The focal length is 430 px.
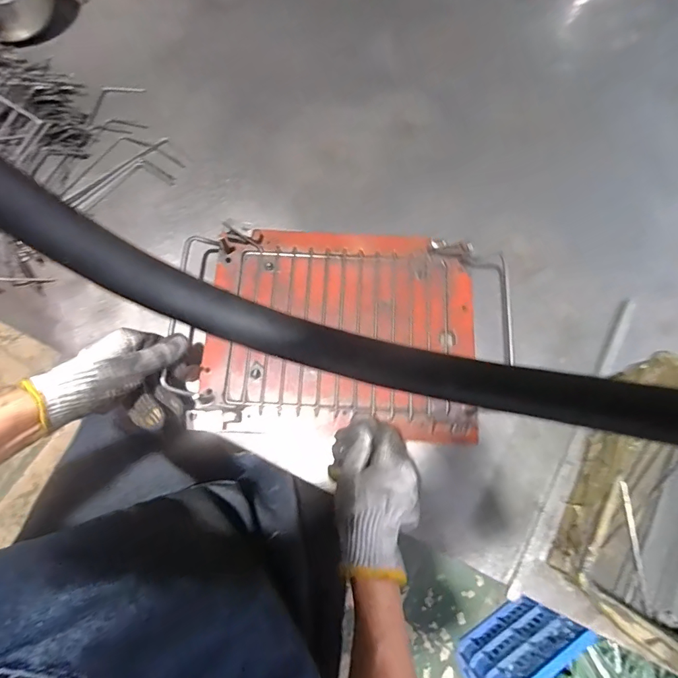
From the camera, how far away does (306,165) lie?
56.1cm

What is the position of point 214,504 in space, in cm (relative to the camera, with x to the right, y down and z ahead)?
(-15.8, 21.0, 54.0)

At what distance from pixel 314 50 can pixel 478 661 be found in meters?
1.163

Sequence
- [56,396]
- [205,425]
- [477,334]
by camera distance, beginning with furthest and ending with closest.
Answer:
[477,334] → [205,425] → [56,396]

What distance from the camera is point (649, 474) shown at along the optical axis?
0.440 m

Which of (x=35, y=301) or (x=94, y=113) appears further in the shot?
(x=94, y=113)

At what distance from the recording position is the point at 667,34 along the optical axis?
0.649m

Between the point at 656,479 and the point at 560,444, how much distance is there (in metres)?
0.100

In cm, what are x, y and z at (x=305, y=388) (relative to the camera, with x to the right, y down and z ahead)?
(-3.6, 5.3, 46.3)

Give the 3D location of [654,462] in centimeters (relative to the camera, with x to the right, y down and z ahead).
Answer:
(32.7, 12.8, 44.2)

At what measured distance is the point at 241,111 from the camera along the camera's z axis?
59.6 centimetres

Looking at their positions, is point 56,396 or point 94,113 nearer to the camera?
point 56,396

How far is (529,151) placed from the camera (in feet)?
1.856

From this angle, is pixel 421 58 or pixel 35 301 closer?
pixel 35 301

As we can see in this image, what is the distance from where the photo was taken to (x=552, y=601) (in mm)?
415

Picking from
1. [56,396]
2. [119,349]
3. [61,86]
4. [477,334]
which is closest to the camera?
[56,396]

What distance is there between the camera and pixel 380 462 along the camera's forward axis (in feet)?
1.273

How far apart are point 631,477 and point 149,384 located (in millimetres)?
506

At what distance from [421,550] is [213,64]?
3.550ft

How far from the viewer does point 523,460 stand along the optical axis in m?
0.451

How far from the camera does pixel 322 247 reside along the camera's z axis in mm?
515

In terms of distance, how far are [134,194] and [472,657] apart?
42.85 inches

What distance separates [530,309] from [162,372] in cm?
41.4
